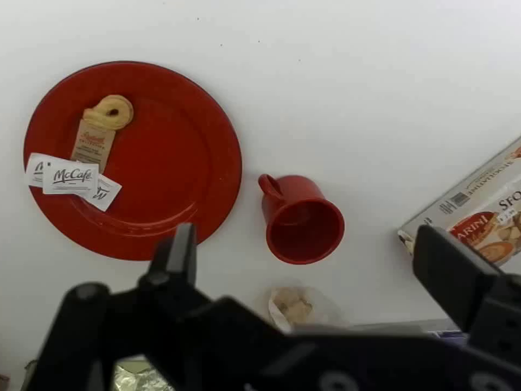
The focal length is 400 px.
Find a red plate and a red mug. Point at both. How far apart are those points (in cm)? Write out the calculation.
Red plate: pixel (165, 163), depth ≈ 49.6 cm
Red mug: pixel (303, 220), depth ≈ 54.6 cm
Offset in the image plane ≈ 19.5 cm
Depth offset = 54.6 - 49.6 = 5.0 cm
Straight-line distance = sqrt(offset in the image plane^2 + depth offset^2) = sqrt(19.5^2 + 5.0^2) = 20.1 cm
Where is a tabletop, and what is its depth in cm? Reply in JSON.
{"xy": [347, 87], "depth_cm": 47.1}
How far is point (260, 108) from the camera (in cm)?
47.6
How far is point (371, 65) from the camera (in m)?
0.46
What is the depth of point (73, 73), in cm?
44.3
